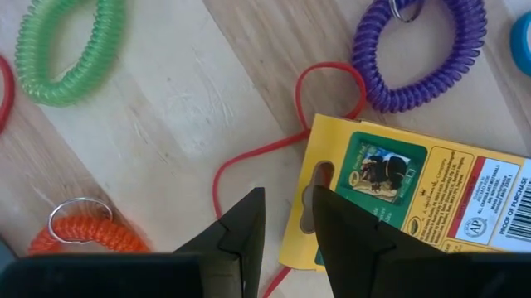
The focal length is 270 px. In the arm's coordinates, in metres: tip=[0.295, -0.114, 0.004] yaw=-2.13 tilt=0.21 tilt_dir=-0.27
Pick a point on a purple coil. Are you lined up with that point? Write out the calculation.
Purple coil: at (419, 53)
Where the gripper would land: (291, 191)
Offset right in the image ≈ 0.056 m
Offset up in the image ≈ 0.060 m
Image right, in the arm's axes = (cos(yaw), sin(yaw)) = (cos(-2.13), sin(-2.13)) = (-0.531, -0.848)
Image up, in the arm's axes = (-sin(yaw), cos(yaw)) = (0.848, -0.531)
Move = offset right × image right + offset up × image up = 0.056 × (-0.531, -0.848) + 0.060 × (0.848, -0.531) = (0.021, -0.079) m
Goal = tip + move = (0.295, -0.114) + (0.021, -0.079) = (0.316, -0.193) m
Distance to move = √(0.021² + (-0.079)²) = 0.082 m
Lined up (within 0.02 m)? 0.082 ≥ 0.02, so no
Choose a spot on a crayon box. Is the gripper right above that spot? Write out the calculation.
Crayon box: at (406, 203)
Where the gripper would land: (291, 191)
Offset right in the image ≈ 0.050 m
Offset up in the image ≈ -0.004 m
Image right, in the arm's axes = (cos(yaw), sin(yaw)) = (cos(-2.13), sin(-2.13)) = (-0.531, -0.848)
Image up, in the arm's axes = (-sin(yaw), cos(yaw)) = (0.848, -0.531)
Move = offset right × image right + offset up × image up = 0.050 × (-0.531, -0.848) + (-0.004) × (0.848, -0.531) = (-0.030, -0.040) m
Goal = tip + move = (0.295, -0.114) + (-0.030, -0.040) = (0.265, -0.154) m
Distance to move = √((-0.030)² + (-0.040)²) = 0.050 m
Lined up (within 0.02 m)? 0.050 ≥ 0.02, so no
